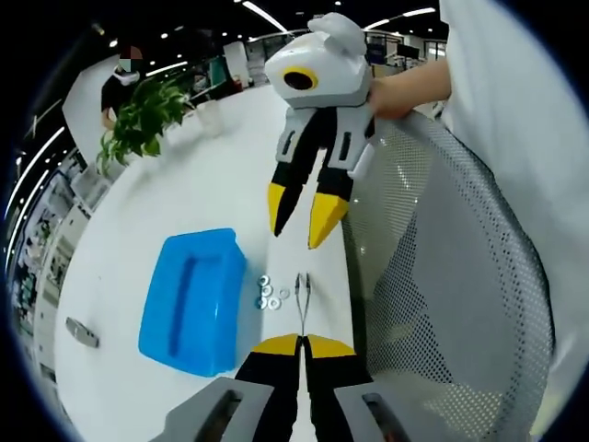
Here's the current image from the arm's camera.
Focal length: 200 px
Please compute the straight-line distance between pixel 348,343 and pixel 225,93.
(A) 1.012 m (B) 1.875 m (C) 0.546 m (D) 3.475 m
B
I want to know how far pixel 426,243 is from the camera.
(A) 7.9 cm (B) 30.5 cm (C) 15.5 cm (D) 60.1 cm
C
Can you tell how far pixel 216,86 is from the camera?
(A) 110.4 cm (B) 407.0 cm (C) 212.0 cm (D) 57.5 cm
A
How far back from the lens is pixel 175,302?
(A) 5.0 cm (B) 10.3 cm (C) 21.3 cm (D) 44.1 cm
C
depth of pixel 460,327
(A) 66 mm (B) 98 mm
B
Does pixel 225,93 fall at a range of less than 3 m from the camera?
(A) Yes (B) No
A
